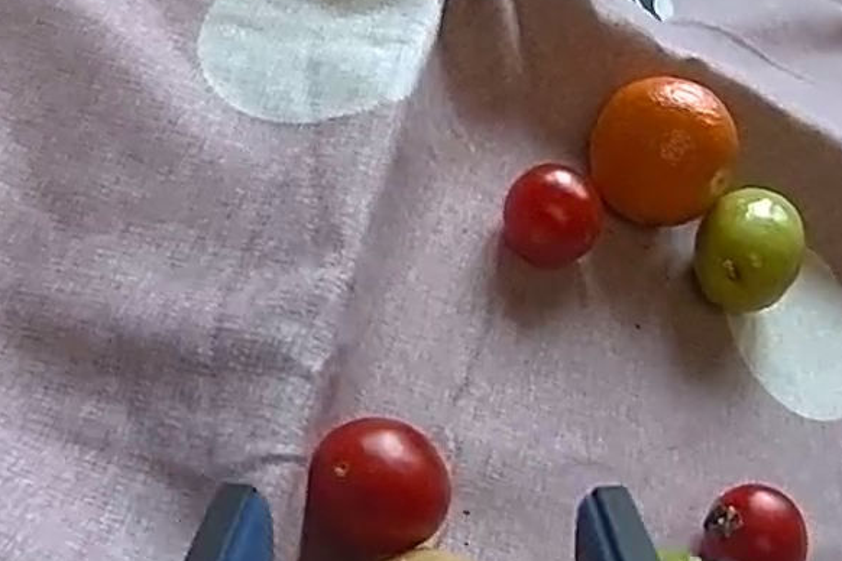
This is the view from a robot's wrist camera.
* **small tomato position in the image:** (553, 213)
